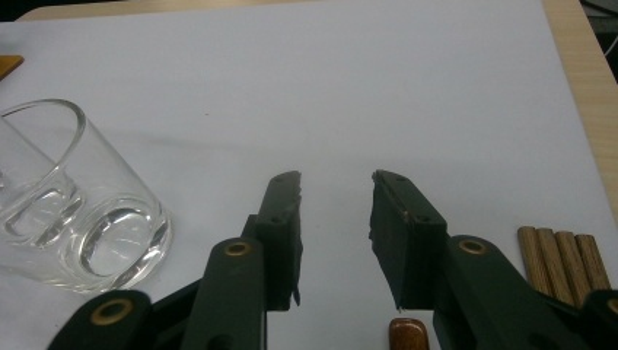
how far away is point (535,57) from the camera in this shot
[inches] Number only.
9.1
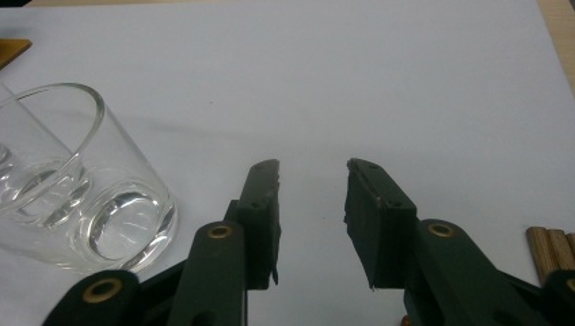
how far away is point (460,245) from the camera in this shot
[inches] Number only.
2.5
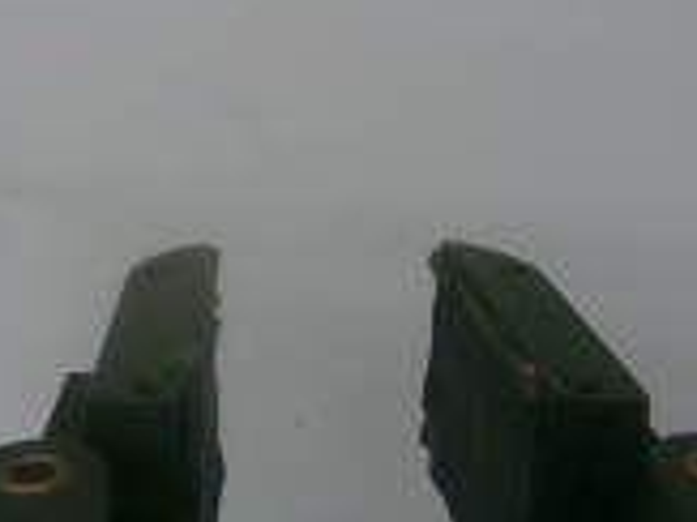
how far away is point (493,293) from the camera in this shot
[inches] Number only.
3.6
